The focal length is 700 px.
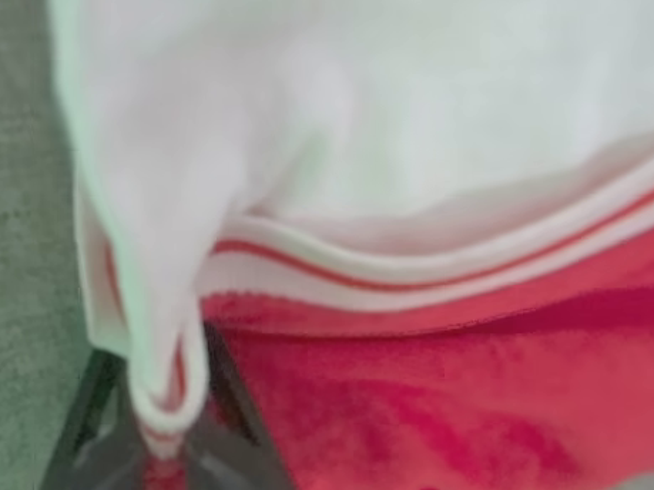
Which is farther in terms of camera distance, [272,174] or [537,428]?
[537,428]

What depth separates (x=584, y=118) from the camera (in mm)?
86

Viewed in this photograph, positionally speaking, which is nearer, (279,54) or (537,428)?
(279,54)

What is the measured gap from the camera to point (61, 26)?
68 millimetres

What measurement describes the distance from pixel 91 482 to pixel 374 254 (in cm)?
4.0

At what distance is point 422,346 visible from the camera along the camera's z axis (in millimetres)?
93

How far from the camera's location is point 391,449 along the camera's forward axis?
0.093m

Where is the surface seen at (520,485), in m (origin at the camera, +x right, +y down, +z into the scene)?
(0.026, 0.032, 0.103)

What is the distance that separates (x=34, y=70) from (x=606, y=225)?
68mm

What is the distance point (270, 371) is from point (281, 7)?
0.044 meters

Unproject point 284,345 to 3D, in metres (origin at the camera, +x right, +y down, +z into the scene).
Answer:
(-0.005, 0.012, 0.088)

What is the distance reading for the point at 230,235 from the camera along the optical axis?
76 mm

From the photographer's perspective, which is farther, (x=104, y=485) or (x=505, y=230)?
(x=505, y=230)

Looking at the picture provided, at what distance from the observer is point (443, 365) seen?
3.68 inches

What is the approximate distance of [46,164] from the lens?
7.4 centimetres

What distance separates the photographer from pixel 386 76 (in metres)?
0.078

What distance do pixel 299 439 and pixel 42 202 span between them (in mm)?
45

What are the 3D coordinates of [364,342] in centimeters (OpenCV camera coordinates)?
(0.4, 1.2, 9.1)

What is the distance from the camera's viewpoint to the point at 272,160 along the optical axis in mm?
75

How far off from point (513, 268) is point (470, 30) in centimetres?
2.8
